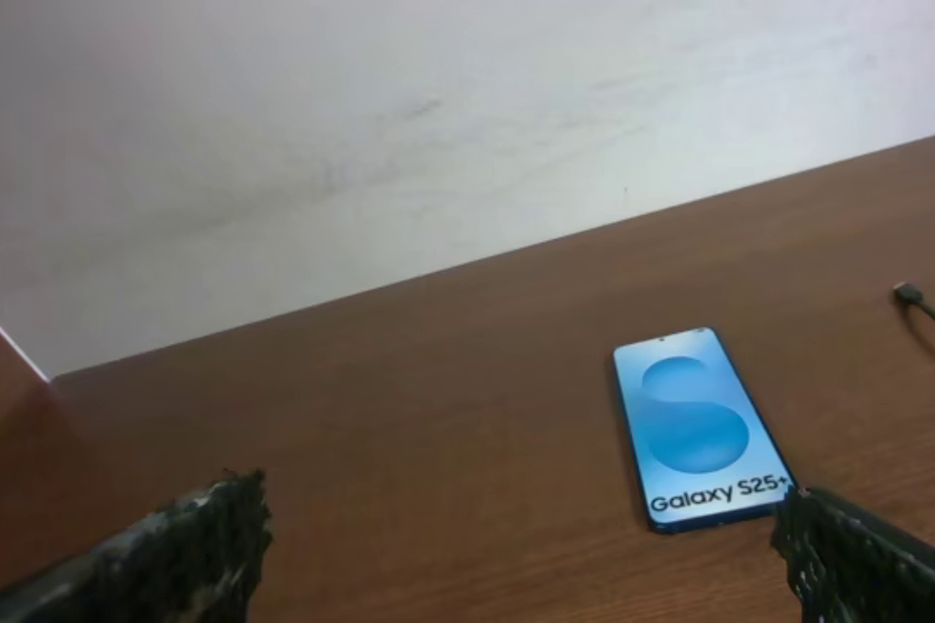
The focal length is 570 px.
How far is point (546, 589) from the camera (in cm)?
27.2
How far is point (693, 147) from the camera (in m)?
0.599
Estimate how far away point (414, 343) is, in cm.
51.1
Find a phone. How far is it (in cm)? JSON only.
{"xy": [715, 478], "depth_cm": 29.3}
